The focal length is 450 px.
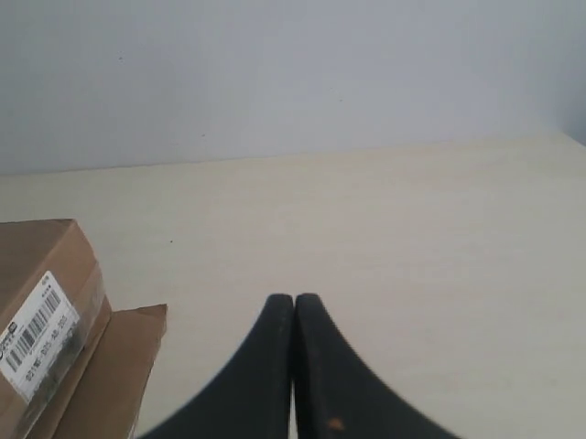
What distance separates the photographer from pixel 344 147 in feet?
2.287

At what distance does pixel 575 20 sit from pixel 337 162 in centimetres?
36.8

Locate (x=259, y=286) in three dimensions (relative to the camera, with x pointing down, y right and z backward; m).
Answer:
(0.082, -0.031, -0.434)

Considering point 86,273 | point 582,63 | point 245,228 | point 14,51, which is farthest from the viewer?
point 582,63

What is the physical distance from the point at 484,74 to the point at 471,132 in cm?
8.9

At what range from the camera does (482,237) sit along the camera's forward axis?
19.06 inches

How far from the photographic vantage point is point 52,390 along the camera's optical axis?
0.977 feet

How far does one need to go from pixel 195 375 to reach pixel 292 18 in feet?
1.482

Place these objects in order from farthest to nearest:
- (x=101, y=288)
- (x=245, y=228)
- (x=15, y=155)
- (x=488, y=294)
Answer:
(x=15, y=155)
(x=245, y=228)
(x=488, y=294)
(x=101, y=288)

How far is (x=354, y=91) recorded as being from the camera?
649 millimetres

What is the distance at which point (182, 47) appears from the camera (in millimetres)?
607

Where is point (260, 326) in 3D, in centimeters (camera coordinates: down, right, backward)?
(2.7, -0.7, -9.7)

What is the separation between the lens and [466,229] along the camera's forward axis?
49.9 centimetres

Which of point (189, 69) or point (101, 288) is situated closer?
point (101, 288)

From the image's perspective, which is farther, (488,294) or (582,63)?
(582,63)

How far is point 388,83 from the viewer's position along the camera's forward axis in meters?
0.645

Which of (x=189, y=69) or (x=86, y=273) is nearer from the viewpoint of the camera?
(x=86, y=273)

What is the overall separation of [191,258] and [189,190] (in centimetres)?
16.2

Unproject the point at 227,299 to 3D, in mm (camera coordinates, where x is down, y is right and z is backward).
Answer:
(91, -60, -421)

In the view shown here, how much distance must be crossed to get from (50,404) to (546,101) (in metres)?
0.708

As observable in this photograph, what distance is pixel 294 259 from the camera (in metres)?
0.470

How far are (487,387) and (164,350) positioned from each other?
0.817 feet

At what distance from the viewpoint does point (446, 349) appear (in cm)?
35.7
